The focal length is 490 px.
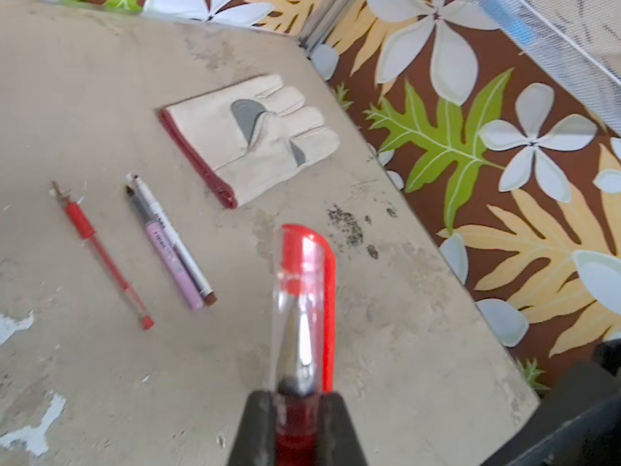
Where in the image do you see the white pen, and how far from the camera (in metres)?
[164,218], 0.438 metres

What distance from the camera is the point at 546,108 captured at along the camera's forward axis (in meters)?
0.651

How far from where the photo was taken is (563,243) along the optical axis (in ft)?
2.218

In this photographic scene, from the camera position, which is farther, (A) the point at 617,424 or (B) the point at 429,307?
(B) the point at 429,307

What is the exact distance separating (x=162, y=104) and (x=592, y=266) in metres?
0.570

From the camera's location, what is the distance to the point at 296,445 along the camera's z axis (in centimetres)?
9.2

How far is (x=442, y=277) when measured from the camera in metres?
0.686

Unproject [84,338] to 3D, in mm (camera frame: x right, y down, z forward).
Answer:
(-161, 66, 357)

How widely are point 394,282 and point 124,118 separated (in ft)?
1.177

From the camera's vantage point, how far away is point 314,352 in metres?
0.098

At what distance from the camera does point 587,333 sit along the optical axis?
2.235ft

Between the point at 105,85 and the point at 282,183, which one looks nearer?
the point at 105,85

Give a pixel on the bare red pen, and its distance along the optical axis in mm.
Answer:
[103, 254], 389 mm

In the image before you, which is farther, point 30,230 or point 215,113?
point 215,113

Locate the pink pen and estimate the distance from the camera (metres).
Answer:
(171, 266), 0.422 metres

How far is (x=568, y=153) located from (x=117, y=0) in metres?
0.618

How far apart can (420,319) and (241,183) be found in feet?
0.862

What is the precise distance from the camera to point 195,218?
47.3cm

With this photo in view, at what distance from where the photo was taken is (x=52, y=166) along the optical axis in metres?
0.406

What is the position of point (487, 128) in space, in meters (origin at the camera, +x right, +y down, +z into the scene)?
(0.256, -0.147, 0.708)
